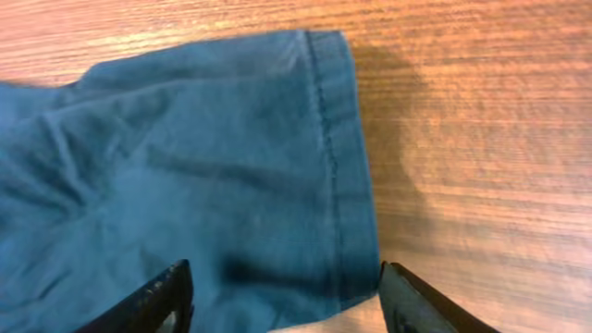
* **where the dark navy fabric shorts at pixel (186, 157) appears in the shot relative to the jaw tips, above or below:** above
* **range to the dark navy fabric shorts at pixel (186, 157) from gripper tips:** 7.6 cm
